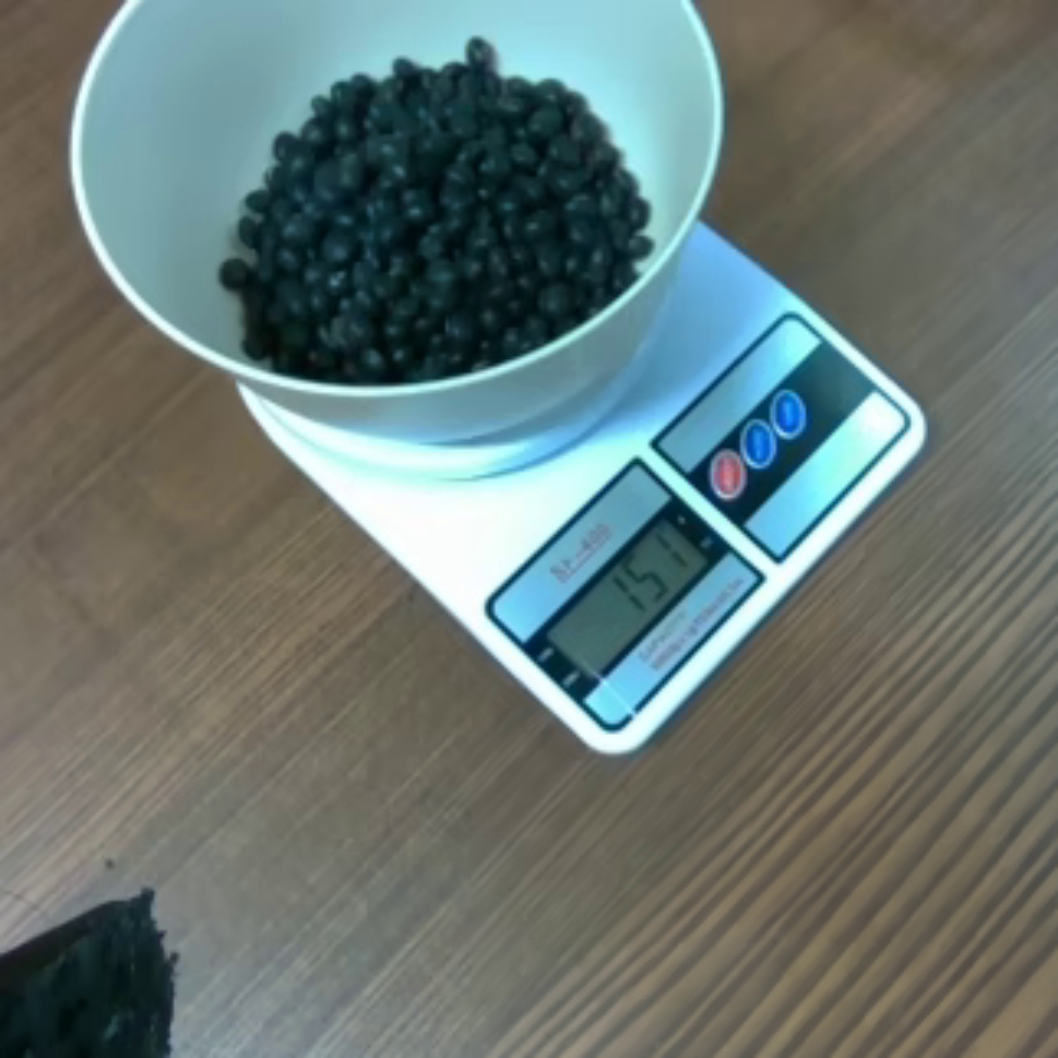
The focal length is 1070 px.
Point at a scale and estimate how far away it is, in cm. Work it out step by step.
Pixel: (610, 535)
Edges: (427, 587), (746, 257)
Size in the image = sqrt((746 - 427)^2 + (587 - 257)^2) = 459 px
Physical size ≈ 15.0 cm
Depth = focal length * physical size / size in the image = 1070 * 15.0 / 459 = 35.0 cm
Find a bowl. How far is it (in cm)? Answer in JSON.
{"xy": [211, 67], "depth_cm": 30.6}
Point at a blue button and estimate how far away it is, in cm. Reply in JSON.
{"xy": [787, 411], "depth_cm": 34.0}
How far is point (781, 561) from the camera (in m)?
0.329
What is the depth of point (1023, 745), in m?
0.330
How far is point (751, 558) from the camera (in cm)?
32.9
